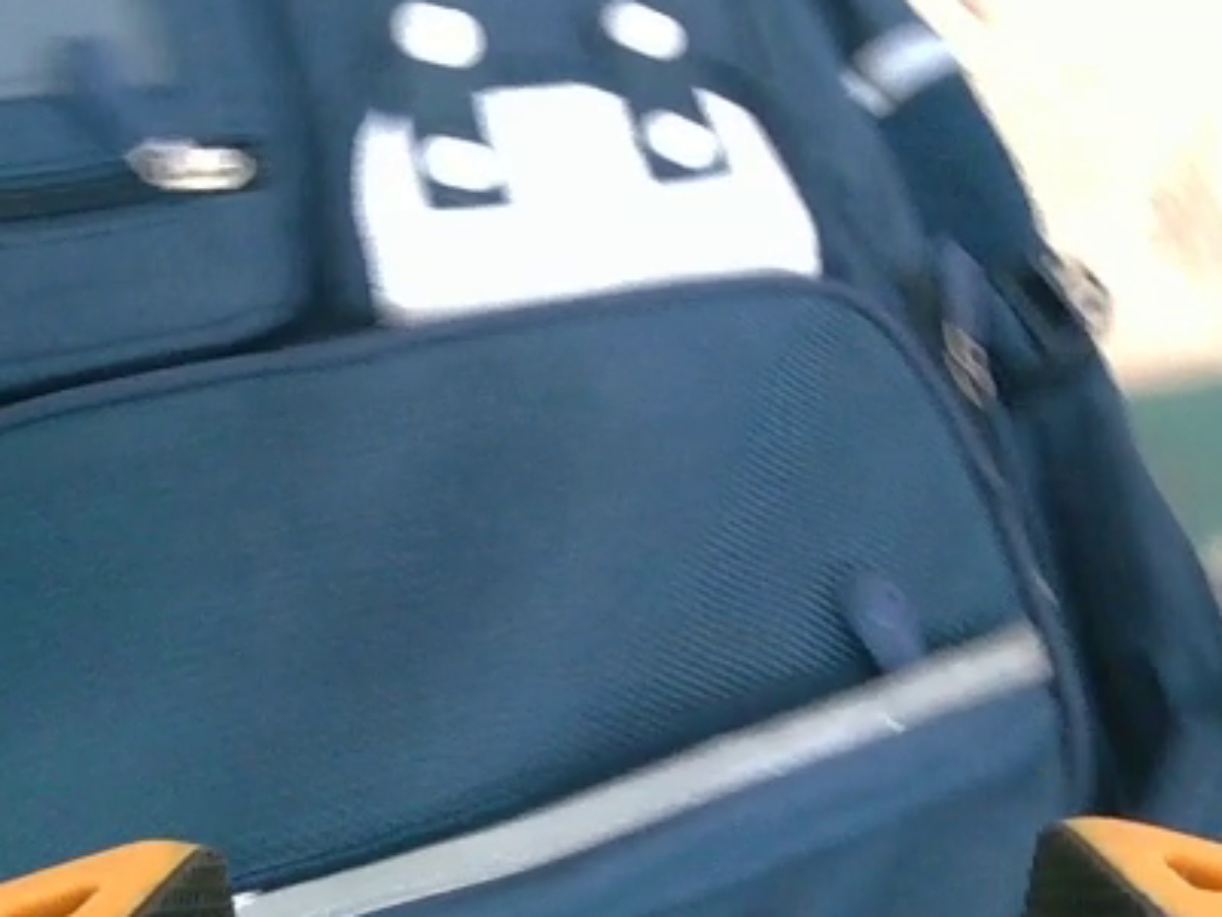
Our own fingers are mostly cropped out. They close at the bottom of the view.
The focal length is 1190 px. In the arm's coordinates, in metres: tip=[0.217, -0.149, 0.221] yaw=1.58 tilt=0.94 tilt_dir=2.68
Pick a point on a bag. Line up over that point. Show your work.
Bag: pixel (367, 345)
Where the gripper would land: (175, 874)
Gap right in the image ≈ 0.023 m
Gap up in the image ≈ 0.106 m
Image right, in the arm's axes = (cos(yaw), sin(yaw)) = (cos(1.58), sin(1.58)) = (-0.009, 1.000)
Image up, in the arm's axes = (-sin(yaw), cos(yaw)) = (-1.000, -0.009)
Move = gap right × image right + gap up × image up = 0.023 × (-0.009, 1.000) + 0.106 × (-1.000, -0.009) = (-0.106, 0.022) m
Goal = tip + move = (0.217, -0.149) + (-0.106, 0.022) = (0.111, -0.127) m
Length of the move = √((-0.106)² + 0.022²) = 0.108 m
Lined up already (within 0.02 m)? 0.108 ≥ 0.02, so no
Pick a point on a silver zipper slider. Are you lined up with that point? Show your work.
Silver zipper slider: pixel (178, 166)
Where the gripper would land: (175, 874)
Gap right in the image ≈ -0.018 m
Gap up in the image ≈ 0.144 m
Image right, in the arm's axes = (cos(yaw), sin(yaw)) = (cos(1.58), sin(1.58)) = (-0.009, 1.000)
Image up, in the arm's axes = (-sin(yaw), cos(yaw)) = (-1.000, -0.009)
Move = gap right × image right + gap up × image up = -0.018 × (-0.009, 1.000) + 0.144 × (-1.000, -0.009) = (-0.144, -0.019) m
Goal = tip + move = (0.217, -0.149) + (-0.144, -0.019) = (0.073, -0.168) m
Length of the move = √((-0.144)² + (-0.019)²) = 0.145 m
Lined up (within 0.02 m)? 0.145 ≥ 0.02, so no
